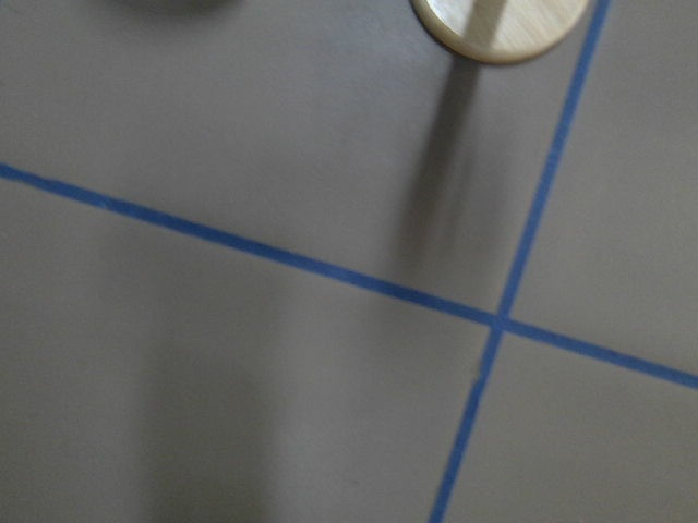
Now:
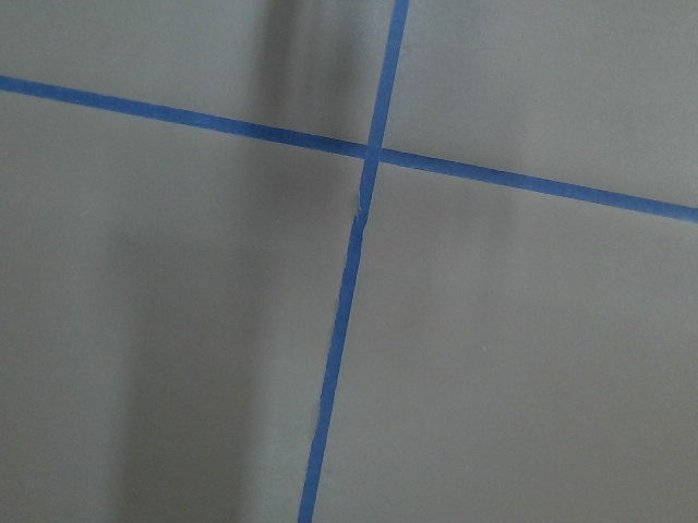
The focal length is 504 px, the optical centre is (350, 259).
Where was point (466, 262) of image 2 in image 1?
[577, 438]
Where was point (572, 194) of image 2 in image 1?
[684, 382]
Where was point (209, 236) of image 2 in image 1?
[332, 388]
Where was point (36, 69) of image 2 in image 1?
[181, 203]
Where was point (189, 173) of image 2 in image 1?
[319, 323]
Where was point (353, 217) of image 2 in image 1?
[474, 383]
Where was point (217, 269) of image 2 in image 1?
[335, 421]
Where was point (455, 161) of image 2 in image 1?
[578, 339]
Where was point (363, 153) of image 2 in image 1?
[489, 320]
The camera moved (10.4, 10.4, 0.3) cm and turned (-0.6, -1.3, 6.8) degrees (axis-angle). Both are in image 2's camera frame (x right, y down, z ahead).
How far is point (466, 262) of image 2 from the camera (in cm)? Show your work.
Same point in image 1: (577, 438)
Lens distortion: small
Corrected for the turn = (577, 438) rotated by (0.6, 1.3, -6.8) degrees = (610, 405)
Parallax in x = 610 - 466 = 144 px
Pixels from centre = 610 - 350 = 260 px
Depth = (focal length * move right - pixels from centre * move ahead) / parallax = (504 * 10.4 - 260 * 0.3) / 144 = (5241.6 - 78) / 144 = 5163.6 / 144 = 35.9 cm
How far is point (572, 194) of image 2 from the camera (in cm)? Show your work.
Same point in image 1: (684, 382)
Lens distortion: small
Corrected for the turn = (684, 382) rotated by (0.6, 1.3, -6.8) degrees = (712, 337)
Parallax in y = 337 - 194 = 143 px
Pixels from centre = 337 - 259 = 78 px
Depth = (focal length * move down - pixels from centre * move ahead) / parallax = (504 * 10.4 - 78 * 0.3) / 143 = (5241.6 - 23.4) / 143 = 5218.2 / 143 = 36.5 cm
